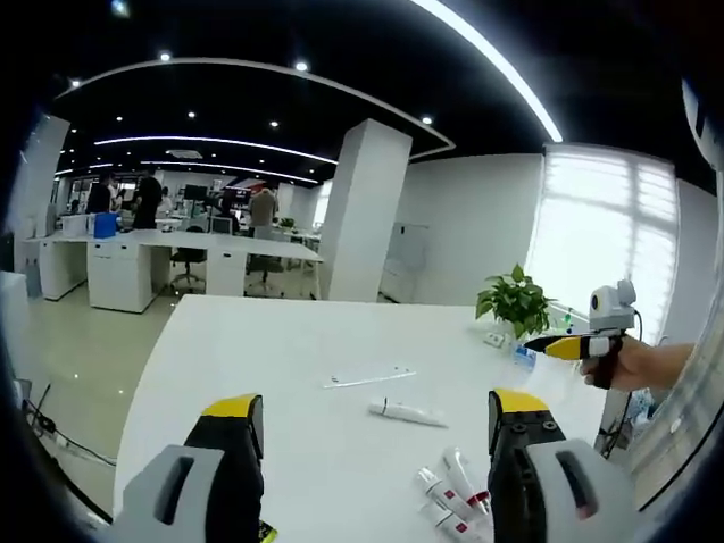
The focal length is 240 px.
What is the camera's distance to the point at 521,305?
840 millimetres

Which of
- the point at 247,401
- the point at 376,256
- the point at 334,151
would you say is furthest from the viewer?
the point at 334,151

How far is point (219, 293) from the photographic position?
1.99m

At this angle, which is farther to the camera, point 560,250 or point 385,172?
point 385,172

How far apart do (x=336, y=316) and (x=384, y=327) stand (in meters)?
0.20

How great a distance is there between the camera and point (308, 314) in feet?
3.05

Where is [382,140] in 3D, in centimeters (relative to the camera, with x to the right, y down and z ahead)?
(23.2, -160.3, 261.1)

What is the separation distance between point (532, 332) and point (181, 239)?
10.131ft

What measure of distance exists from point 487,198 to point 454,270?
1.02 meters

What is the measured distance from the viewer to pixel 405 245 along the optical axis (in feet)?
11.68

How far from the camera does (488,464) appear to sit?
0.30 meters

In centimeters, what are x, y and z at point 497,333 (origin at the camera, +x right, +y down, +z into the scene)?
(61.6, 27.6, 94.6)

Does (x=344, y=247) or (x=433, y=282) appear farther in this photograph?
(x=433, y=282)

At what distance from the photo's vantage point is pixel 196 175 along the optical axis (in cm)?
493.2

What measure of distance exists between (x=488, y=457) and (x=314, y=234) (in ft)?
16.82

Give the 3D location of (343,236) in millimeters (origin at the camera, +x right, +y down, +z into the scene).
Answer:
(-211, -401, 2760)

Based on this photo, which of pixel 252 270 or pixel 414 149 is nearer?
pixel 252 270

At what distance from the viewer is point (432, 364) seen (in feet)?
2.32

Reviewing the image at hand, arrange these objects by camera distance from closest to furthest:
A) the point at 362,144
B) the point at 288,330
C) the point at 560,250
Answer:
the point at 288,330 < the point at 560,250 < the point at 362,144

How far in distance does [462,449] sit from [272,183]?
6414 millimetres

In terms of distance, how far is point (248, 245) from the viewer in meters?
2.36

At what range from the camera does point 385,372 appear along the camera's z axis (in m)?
0.62

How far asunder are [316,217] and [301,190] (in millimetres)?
922
